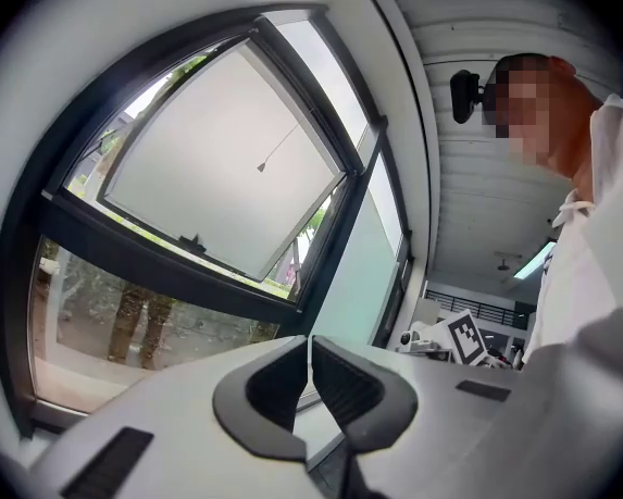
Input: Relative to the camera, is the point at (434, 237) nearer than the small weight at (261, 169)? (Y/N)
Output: N.
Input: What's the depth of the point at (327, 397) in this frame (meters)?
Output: 0.080 m.
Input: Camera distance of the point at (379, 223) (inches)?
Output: 56.3 in.
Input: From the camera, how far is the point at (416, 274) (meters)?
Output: 2.795 m.
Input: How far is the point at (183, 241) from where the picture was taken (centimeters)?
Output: 54.9 cm.
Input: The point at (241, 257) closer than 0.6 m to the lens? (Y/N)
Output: N.
